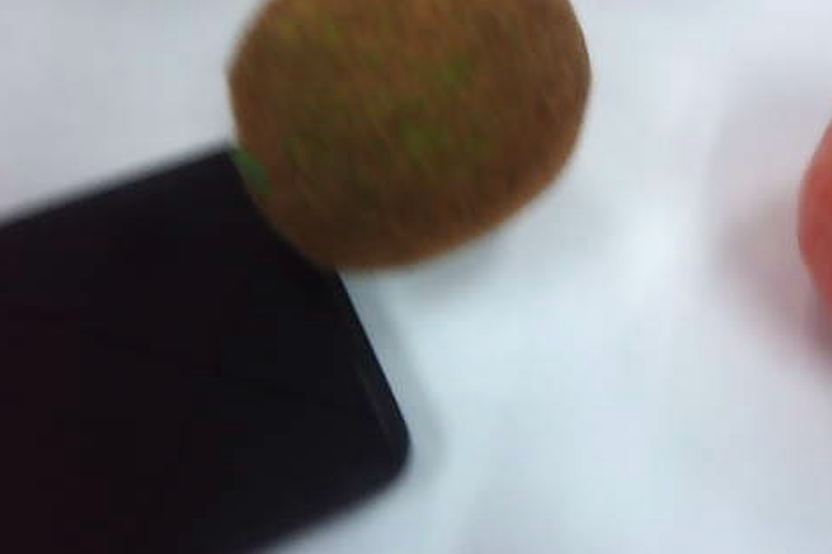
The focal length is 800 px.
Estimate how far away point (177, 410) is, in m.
0.153
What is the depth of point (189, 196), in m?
0.168
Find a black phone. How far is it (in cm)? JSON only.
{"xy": [163, 390], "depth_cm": 15.4}
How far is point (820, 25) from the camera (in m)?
0.220
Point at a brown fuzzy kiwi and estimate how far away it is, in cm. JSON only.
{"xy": [410, 76], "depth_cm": 12.9}
